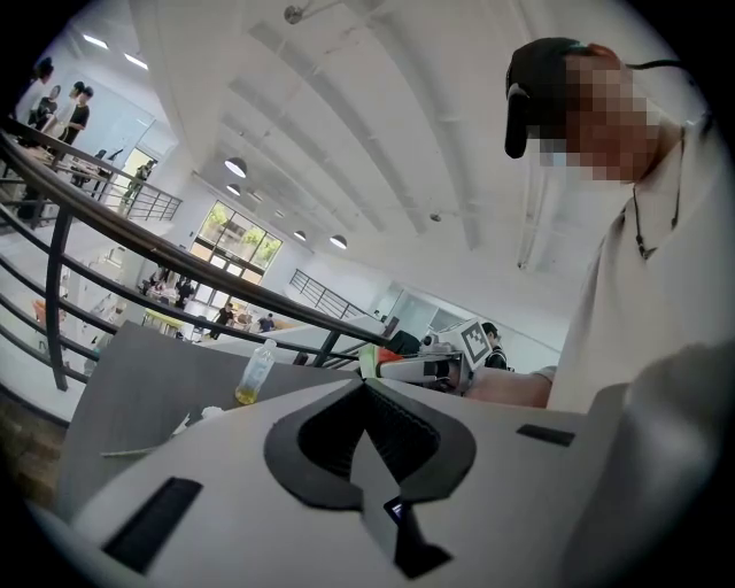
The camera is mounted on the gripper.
Q: I need the actual distance from the point at (340, 168) to the point at (261, 192), not the on-screen one. Use cm. A rough figure will do. Say it as you would aloud.
A: Three hundred thirty-three centimetres
Q: Ranking the point at (463, 204) and the point at (270, 204) by distance from the camera, which comes out farther?
A: The point at (270, 204)
Q: Which is more close to camera, the point at (242, 152) or the point at (323, 223)?
A: The point at (242, 152)
Q: Let me know the depth of the point at (261, 192). Use cm. A rough figure will do. Say it as you would aloud.
A: Four hundred ninety-nine centimetres
Q: Where along the depth axis is the point at (340, 168), counting from the camera, in cm? A rough figure will do. Say it as you would aloud.
A: Three hundred fifty-eight centimetres
